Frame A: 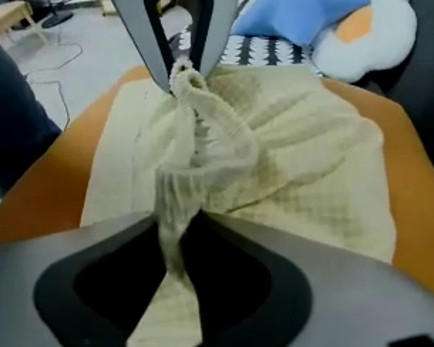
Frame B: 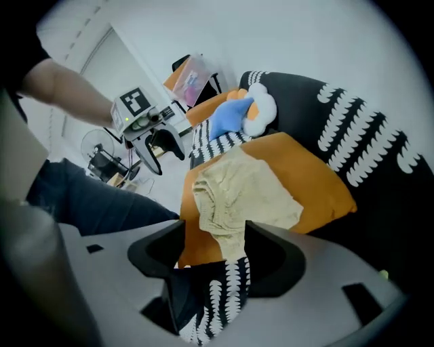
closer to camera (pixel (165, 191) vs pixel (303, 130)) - pixel (303, 130)
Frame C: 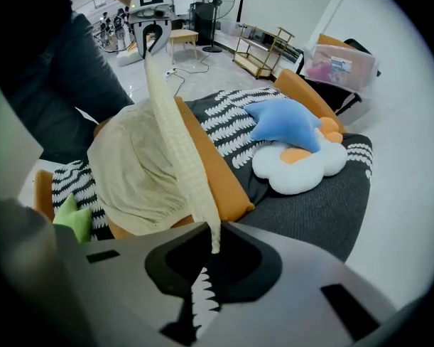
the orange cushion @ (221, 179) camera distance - 11.3 inches
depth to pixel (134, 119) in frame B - 6.4 inches
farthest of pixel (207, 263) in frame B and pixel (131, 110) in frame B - pixel (207, 263) in frame B
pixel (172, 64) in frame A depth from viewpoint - 5.5 inches
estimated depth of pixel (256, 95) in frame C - 20.6 inches
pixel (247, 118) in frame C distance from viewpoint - 17.4 inches
